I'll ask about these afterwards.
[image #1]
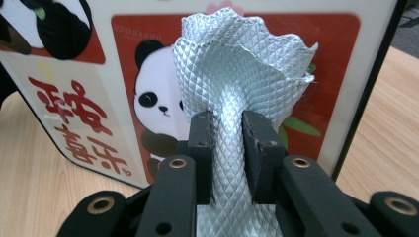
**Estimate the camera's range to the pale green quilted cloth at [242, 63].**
About 9.2 cm from the camera.

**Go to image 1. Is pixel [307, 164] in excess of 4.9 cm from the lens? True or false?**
true

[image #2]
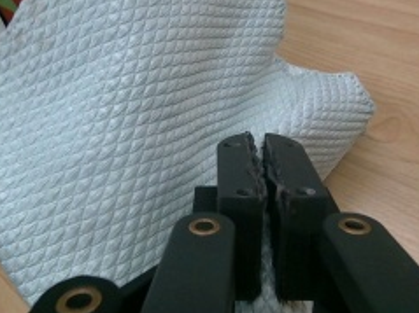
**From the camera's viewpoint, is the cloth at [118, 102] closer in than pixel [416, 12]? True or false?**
true

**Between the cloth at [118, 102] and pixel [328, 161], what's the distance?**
I'd say 8.2 cm.

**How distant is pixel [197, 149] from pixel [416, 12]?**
It comes to 15.0 cm.

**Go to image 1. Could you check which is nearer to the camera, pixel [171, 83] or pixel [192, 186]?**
Pixel [192, 186].

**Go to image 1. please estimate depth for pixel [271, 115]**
9.7 cm or so.

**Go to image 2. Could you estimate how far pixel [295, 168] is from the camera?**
Maybe 8.6 cm.

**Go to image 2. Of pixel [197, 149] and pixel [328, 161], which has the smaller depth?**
Pixel [197, 149].

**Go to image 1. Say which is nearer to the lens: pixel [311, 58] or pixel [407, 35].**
Pixel [311, 58] is nearer.

